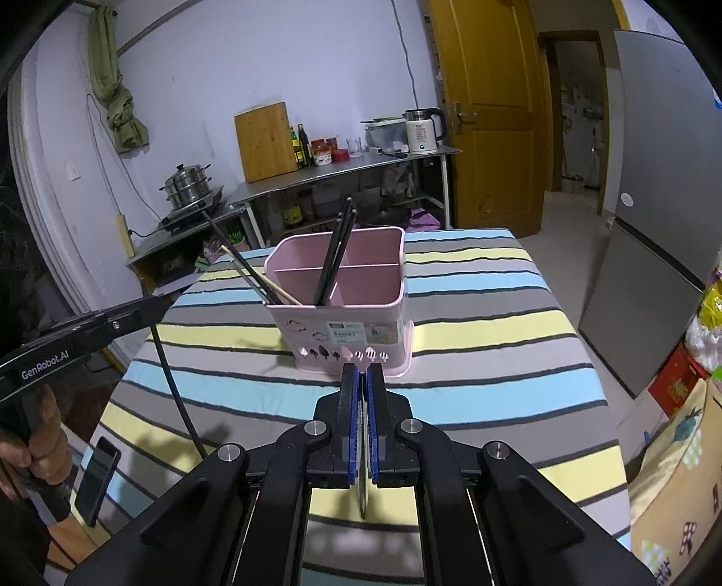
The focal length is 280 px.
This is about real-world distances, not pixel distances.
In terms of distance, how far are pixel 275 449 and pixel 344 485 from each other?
0.022 metres

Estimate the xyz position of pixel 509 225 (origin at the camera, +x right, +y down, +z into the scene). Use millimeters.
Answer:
(1069, -548, 1715)

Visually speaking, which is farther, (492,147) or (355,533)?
(492,147)

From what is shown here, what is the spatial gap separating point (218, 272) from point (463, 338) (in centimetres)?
58.0

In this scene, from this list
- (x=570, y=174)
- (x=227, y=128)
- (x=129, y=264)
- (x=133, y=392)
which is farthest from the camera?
(x=570, y=174)

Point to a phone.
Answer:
(97, 478)

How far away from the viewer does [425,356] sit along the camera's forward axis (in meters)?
0.321

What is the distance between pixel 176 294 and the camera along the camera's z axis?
143.7 centimetres

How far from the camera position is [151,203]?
1340 mm

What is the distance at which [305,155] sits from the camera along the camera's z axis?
1.437m

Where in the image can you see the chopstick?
(174, 397)

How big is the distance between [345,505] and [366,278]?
0.741 ft

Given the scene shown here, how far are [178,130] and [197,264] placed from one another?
0.871m

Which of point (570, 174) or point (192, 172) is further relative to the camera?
point (570, 174)

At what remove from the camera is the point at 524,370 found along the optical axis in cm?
26.6

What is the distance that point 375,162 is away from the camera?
3.988 feet

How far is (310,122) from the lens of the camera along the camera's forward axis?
53.98 inches

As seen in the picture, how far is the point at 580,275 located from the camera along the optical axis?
1.380 m

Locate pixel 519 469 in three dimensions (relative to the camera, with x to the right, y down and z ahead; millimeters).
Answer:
(43, 44, 55)

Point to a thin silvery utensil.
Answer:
(362,478)
